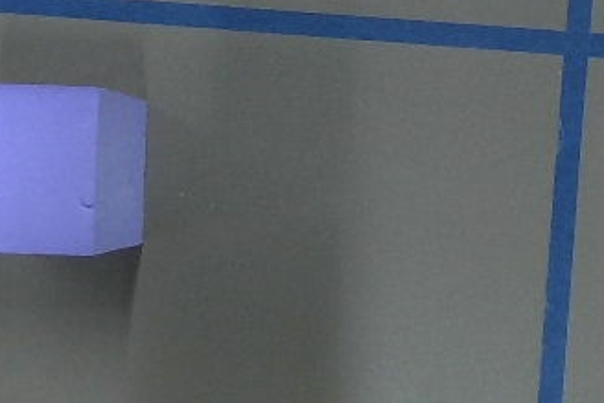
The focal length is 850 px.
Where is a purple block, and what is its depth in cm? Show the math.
Position in the image: (37, 166)
Endpoints: (33, 252), (38, 84)
Apparent size = √((38 - 33)² + (252 - 84)²) = 168 px
Physical size ≈ 5.9 cm
Distance from the camera = focal length · physical size / apparent size = 850 · 5.9 / 168 = 29.9 cm
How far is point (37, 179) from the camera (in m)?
0.302
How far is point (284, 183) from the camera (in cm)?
35.9
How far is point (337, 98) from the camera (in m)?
0.359
